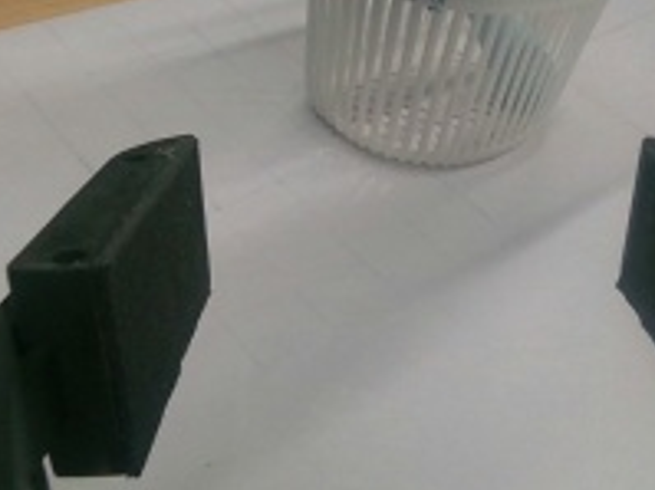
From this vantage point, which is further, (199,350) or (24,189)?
(24,189)

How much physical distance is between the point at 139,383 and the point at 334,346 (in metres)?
0.164

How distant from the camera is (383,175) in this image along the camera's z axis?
309mm

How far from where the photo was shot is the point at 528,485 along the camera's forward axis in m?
0.219

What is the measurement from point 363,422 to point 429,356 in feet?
0.117

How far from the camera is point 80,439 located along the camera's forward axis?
82 millimetres

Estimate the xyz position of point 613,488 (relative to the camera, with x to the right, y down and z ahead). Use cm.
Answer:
(9.1, 7.8, 22.1)

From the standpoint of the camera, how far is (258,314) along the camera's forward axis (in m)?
0.252

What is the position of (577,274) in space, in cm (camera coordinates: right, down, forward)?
(10.2, 1.2, 28.3)

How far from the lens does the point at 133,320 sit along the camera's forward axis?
8.3 centimetres

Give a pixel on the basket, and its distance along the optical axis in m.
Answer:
(459, 37), 0.259 m

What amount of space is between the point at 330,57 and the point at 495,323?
0.421ft

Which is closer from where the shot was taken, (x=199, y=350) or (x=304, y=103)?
(x=199, y=350)

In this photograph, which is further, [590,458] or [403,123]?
[403,123]

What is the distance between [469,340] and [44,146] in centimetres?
18.6

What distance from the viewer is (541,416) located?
0.236 meters

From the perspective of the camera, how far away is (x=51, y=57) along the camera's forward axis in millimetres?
337

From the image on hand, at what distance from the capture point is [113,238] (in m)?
0.080
